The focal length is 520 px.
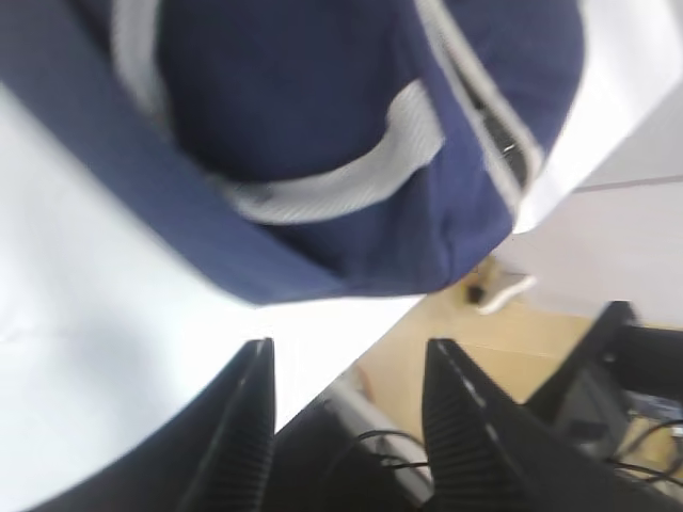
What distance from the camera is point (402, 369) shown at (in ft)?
4.54

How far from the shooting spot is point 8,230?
0.27 metres

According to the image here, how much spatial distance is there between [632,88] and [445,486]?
24.40 inches

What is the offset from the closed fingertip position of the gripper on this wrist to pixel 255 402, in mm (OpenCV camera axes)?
(-18, -6, -26)

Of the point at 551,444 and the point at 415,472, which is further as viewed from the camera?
the point at 415,472

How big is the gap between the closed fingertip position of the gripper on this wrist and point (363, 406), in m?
0.86

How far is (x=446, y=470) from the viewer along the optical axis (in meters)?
0.10

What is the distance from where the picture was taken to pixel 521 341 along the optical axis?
1627 millimetres

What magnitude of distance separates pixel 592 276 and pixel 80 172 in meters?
1.25

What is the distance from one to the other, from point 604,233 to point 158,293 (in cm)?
105.9

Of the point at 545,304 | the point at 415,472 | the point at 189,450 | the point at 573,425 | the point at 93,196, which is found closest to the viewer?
the point at 189,450

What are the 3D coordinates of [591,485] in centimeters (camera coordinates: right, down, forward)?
(3.1, 3.1, 6.6)

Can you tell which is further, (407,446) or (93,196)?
(407,446)

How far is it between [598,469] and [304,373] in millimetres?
307

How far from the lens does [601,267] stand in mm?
1227

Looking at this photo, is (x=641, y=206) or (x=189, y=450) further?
(x=641, y=206)

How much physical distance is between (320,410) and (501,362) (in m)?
0.85

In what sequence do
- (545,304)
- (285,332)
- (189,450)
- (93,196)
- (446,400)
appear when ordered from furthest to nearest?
1. (545,304)
2. (285,332)
3. (93,196)
4. (446,400)
5. (189,450)

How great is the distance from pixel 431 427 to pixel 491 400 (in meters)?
0.03

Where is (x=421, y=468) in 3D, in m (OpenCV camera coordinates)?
(0.105, 0.306, 0.702)

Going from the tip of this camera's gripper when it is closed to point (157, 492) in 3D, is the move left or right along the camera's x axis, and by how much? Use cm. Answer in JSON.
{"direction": "left", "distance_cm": 2.5}

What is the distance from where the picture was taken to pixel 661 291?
3.796 ft

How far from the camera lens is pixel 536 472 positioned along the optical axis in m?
0.07

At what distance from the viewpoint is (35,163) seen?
0.915ft

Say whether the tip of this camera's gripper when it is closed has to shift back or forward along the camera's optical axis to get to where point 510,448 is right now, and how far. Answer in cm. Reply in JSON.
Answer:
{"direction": "back", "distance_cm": 4.5}

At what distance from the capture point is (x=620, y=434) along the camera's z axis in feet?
1.89

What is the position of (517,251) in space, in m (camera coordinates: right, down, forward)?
(0.466, 0.033, 1.403)
